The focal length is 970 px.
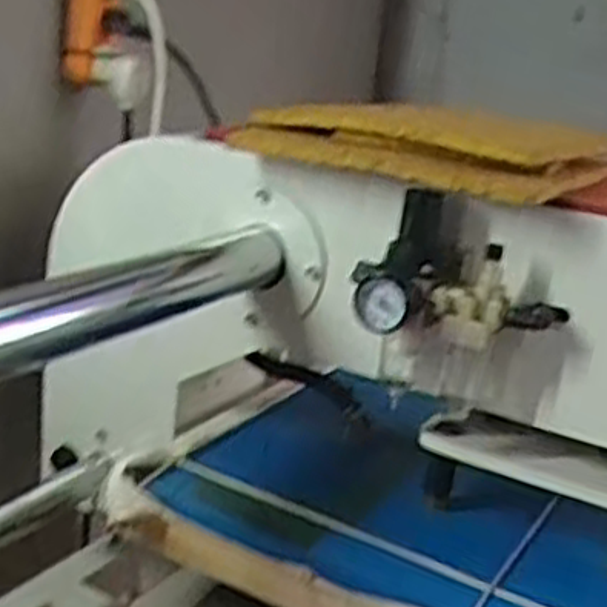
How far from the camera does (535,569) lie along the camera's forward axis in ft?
2.273

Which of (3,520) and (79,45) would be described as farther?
(79,45)

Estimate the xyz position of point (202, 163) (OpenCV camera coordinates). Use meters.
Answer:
(-0.085, -0.117, 0.811)

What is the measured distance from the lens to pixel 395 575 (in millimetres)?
684

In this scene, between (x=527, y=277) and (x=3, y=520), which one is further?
(x=3, y=520)

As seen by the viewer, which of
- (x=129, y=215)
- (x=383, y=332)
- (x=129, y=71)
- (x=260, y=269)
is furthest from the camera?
(x=129, y=71)

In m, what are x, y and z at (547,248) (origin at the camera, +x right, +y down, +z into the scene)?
(0.166, -0.038, 0.670)

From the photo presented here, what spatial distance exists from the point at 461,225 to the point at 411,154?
0.062 metres

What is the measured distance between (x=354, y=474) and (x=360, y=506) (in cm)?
2.9

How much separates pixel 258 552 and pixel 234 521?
0.033 m

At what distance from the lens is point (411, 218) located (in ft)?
2.377

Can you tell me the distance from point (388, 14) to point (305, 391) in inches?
47.75

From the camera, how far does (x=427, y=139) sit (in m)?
0.708

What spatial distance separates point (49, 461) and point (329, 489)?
0.970ft

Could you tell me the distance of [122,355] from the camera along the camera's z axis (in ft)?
2.848

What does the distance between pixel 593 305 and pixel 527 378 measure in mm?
68

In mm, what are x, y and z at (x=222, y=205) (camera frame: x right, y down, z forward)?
(-69, -83, 825)

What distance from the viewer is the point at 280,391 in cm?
88.5

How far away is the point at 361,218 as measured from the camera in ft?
2.430

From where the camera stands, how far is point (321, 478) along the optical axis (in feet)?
2.893

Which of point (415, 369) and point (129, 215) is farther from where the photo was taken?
point (129, 215)

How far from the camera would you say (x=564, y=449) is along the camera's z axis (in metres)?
0.726

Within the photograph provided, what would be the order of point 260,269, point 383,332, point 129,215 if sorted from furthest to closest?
point 129,215
point 260,269
point 383,332
